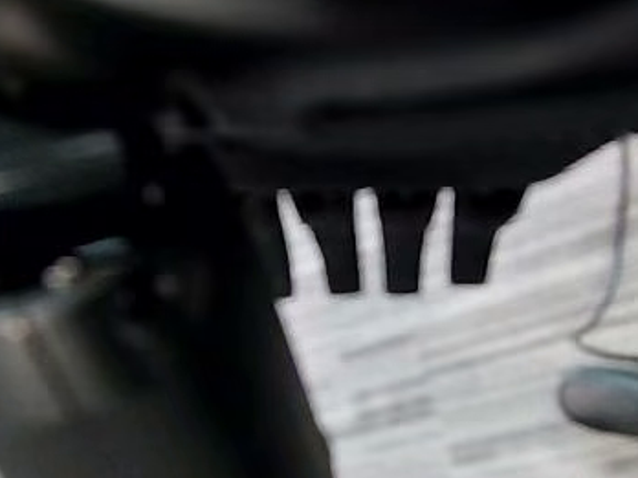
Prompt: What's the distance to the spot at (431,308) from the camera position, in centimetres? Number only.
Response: 63.1

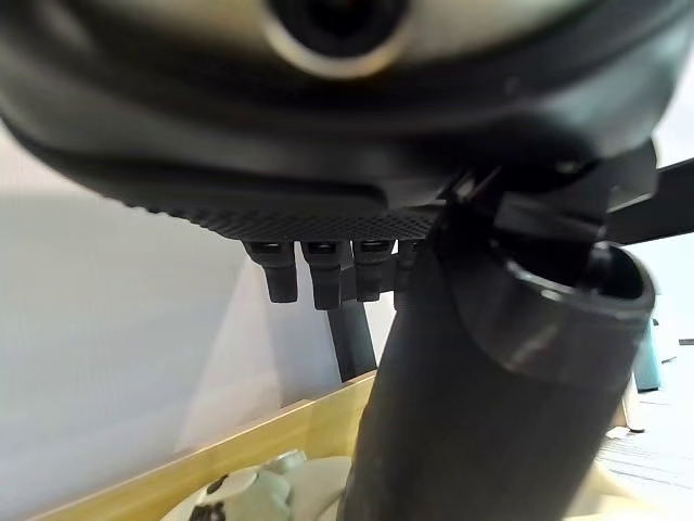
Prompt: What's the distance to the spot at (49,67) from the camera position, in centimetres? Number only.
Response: 4.4

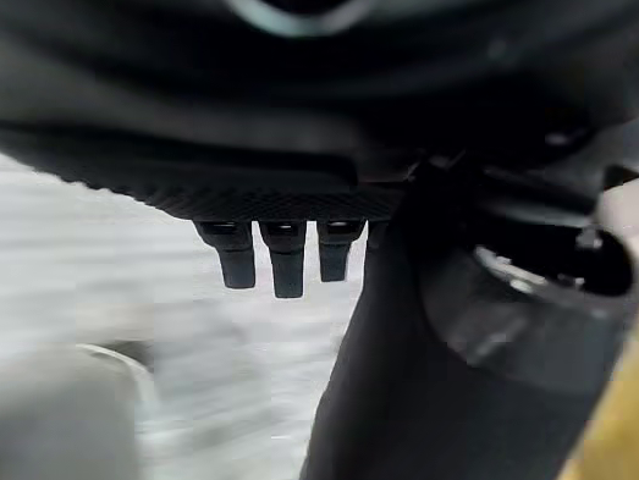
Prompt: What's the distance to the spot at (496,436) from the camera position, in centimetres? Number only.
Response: 5.9

